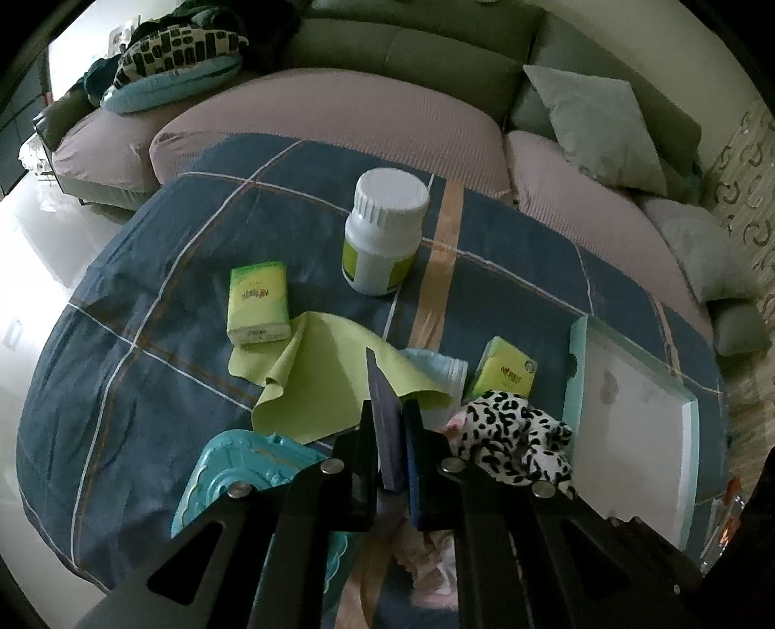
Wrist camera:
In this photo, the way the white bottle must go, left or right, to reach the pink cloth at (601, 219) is right.
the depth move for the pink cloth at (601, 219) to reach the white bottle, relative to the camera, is closer
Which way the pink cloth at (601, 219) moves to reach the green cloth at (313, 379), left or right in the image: left.
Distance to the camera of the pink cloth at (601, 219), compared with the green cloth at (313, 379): farther.
